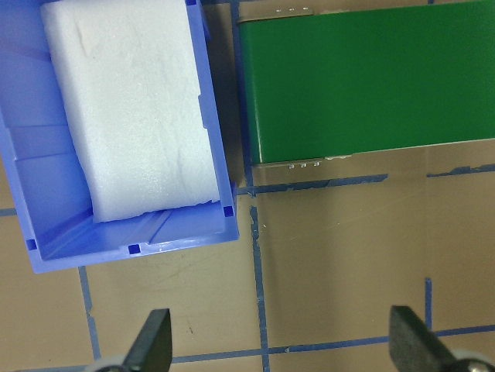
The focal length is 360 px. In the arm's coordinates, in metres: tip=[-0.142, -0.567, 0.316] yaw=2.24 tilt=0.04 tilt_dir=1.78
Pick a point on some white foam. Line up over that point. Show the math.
White foam: at (122, 53)
Where the gripper would land: (252, 198)
Offset right in the image ≈ -0.148 m
Offset up in the image ≈ 0.179 m
Image right, in the arm's axes = (cos(yaw), sin(yaw)) = (cos(2.24), sin(2.24)) = (-0.620, 0.784)
Image up, in the arm's axes = (-sin(yaw), cos(yaw)) = (-0.784, -0.620)
Move = offset right · image right + offset up · image up = -0.148 · (-0.620, 0.784) + 0.179 · (-0.784, -0.620) = (-0.049, -0.227) m
Goal = tip + move = (-0.142, -0.567) + (-0.049, -0.227) = (-0.191, -0.794) m
Distance to move = √((-0.049)² + (-0.227)²) = 0.232 m
Lined up already (within 0.02 m)? 0.232 ≥ 0.02, so no
